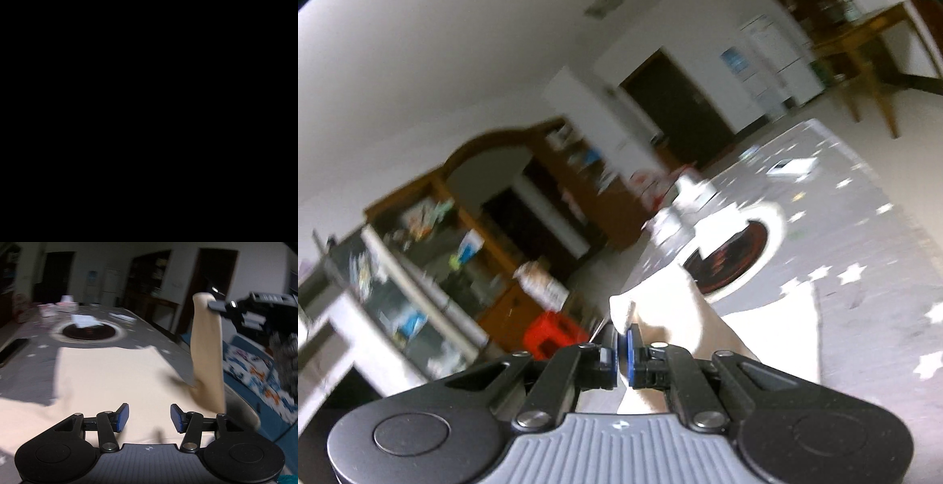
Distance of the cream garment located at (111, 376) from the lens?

0.280 m

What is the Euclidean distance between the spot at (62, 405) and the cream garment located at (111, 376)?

0.122 m

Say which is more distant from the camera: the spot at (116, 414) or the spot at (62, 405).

The spot at (62, 405)

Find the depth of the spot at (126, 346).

0.433 m

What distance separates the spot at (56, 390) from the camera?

0.206 m

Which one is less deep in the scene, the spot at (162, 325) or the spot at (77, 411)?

The spot at (77, 411)

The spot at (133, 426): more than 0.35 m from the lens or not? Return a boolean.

False

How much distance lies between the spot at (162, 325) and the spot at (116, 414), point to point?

3.052 m

